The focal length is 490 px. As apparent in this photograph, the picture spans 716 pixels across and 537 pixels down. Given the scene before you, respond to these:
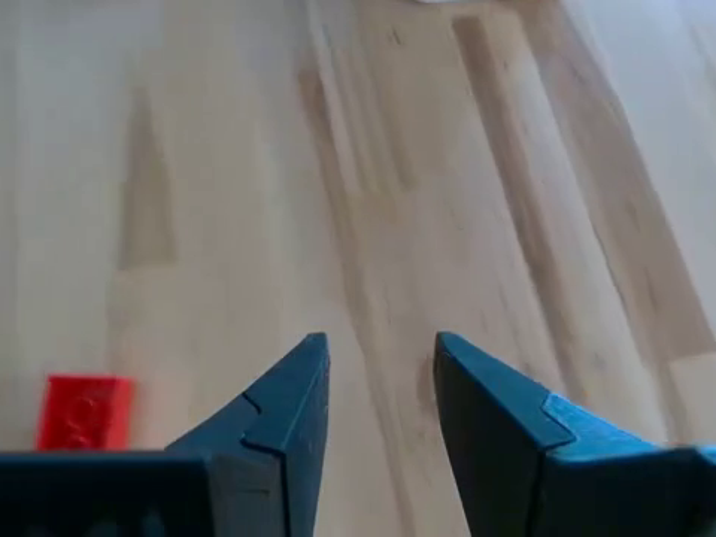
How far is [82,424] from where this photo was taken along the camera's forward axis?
204mm

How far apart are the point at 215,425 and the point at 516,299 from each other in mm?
220

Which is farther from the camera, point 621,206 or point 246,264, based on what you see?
point 621,206

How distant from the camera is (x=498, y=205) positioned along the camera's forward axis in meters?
0.275

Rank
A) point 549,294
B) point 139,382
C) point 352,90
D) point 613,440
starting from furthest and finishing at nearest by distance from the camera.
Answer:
point 352,90 > point 549,294 > point 139,382 > point 613,440

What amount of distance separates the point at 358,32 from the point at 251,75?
73 millimetres

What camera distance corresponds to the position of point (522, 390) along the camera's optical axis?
0.078m

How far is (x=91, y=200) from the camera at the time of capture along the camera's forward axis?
0.841 ft

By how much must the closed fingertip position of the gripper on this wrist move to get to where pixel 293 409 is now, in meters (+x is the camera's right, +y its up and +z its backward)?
(-0.016, -0.001, 0.040)

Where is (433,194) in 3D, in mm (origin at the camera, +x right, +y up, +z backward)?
(42, 41, -273)

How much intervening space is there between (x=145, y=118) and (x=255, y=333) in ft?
0.464

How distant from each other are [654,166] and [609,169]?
0.091 feet

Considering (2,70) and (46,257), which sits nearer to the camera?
(46,257)

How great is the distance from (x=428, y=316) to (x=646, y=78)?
211 millimetres

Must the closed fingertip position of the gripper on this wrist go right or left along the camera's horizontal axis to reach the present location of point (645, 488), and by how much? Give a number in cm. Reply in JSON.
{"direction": "right", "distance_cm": 1.9}

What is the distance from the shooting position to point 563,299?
261 mm

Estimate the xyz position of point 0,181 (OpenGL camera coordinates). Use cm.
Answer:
(-19.5, 4.8, -25.6)

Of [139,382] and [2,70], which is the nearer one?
[139,382]

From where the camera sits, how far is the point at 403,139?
0.282 metres

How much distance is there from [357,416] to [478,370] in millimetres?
160

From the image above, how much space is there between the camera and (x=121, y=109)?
0.274 m

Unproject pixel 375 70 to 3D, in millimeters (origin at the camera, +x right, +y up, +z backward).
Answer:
(10, 120, -295)

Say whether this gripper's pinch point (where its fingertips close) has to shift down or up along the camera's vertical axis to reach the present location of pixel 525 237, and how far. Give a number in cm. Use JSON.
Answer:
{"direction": "up", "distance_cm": 3.6}

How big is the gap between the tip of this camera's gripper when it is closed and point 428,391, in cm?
14.2

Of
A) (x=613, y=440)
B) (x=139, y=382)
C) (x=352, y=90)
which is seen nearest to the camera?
(x=613, y=440)

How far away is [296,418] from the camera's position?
0.067 m

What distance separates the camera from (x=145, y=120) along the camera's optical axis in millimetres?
273
